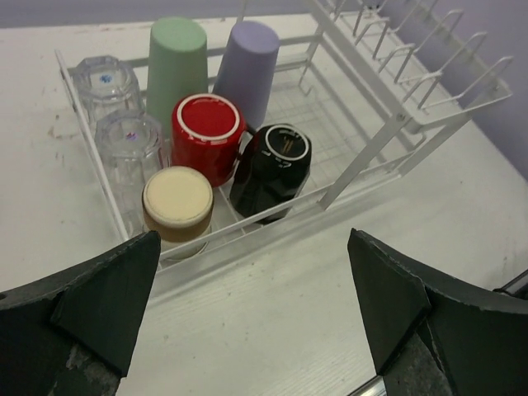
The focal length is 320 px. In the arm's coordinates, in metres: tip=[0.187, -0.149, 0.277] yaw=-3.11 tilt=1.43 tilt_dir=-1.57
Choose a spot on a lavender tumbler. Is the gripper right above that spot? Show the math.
Lavender tumbler: at (244, 80)
Where the gripper would land: (204, 347)
Error right in the image ≈ 0.007 m
Error up in the image ≈ 0.285 m
Image right, in the arm's axes = (cos(yaw), sin(yaw)) = (cos(-3.11), sin(-3.11)) = (-1.000, -0.032)
Image up, in the arm's axes = (-sin(yaw), cos(yaw)) = (0.032, -1.000)
Move = error right × image right + error up × image up = 0.007 × (-1.000, -0.032) + 0.285 × (0.032, -1.000) = (0.002, -0.285) m
Goal = tip + move = (0.187, -0.149) + (0.002, -0.285) = (0.189, -0.434) m
Length of the move = √(0.002² + (-0.285)²) = 0.285 m
Lined up (within 0.02 m)? 0.285 ≥ 0.02, so no
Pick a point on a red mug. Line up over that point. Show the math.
Red mug: at (209, 127)
Where the gripper would land: (204, 347)
Error right in the image ≈ -0.027 m
Error up in the image ≈ 0.200 m
Image right, in the arm's axes = (cos(yaw), sin(yaw)) = (cos(-3.11), sin(-3.11)) = (-1.000, -0.032)
Image up, in the arm's axes = (-sin(yaw), cos(yaw)) = (0.032, -1.000)
Move = error right × image right + error up × image up = -0.027 × (-1.000, -0.032) + 0.200 × (0.032, -1.000) = (0.033, -0.199) m
Goal = tip + move = (0.187, -0.149) + (0.033, -0.199) = (0.220, -0.348) m
Length of the move = √(0.033² + (-0.199)²) = 0.202 m
Already lined up (within 0.02 m)? 0.202 ≥ 0.02, so no
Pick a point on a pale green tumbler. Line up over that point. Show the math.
Pale green tumbler: at (178, 40)
Where the gripper would land: (204, 347)
Error right in the image ≈ -0.073 m
Error up in the image ≈ 0.273 m
Image right, in the arm's axes = (cos(yaw), sin(yaw)) = (cos(-3.11), sin(-3.11)) = (-1.000, -0.032)
Image up, in the arm's axes = (-sin(yaw), cos(yaw)) = (0.032, -1.000)
Move = error right × image right + error up × image up = -0.073 × (-1.000, -0.032) + 0.273 × (0.032, -1.000) = (0.082, -0.271) m
Goal = tip + move = (0.187, -0.149) + (0.082, -0.271) = (0.269, -0.420) m
Length of the move = √(0.082² + (-0.271)²) = 0.283 m
Already lined up (within 0.02 m)? 0.283 ≥ 0.02, so no
